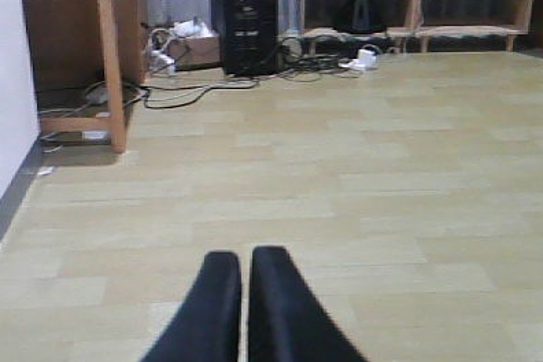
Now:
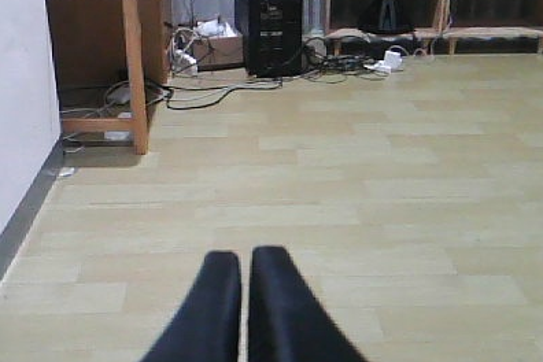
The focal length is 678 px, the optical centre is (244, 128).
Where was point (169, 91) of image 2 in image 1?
[146, 90]
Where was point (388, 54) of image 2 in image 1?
[362, 52]
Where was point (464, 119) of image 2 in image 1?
[435, 115]
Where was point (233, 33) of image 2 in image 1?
[210, 33]
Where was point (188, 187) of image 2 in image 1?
[166, 184]
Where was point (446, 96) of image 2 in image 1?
[418, 93]
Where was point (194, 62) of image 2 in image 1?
[171, 62]
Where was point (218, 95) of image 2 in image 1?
[195, 94]
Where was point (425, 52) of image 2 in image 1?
[398, 51]
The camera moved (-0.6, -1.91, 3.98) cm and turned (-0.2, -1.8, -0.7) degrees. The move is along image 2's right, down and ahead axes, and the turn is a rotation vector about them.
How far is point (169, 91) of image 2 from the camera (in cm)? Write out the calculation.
In image 1: (146, 90)
Lens distortion: small
With the camera's turn undone = (146, 90) rotated by (0.2, 1.8, 0.7) degrees = (168, 87)
Shift in y = 87 - 91 = -4 px, too small to triangulate
Estimated depth ≈ 301.3 cm
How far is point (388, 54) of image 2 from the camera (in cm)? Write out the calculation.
In image 1: (362, 52)
Lens distortion: small
With the camera's turn undone = (362, 52) rotated by (0.2, 1.8, 0.7) degrees = (385, 51)
Shift in x = 385 - 388 = -3 px, too small to triangulate
Estimated depth ≈ 326.1 cm
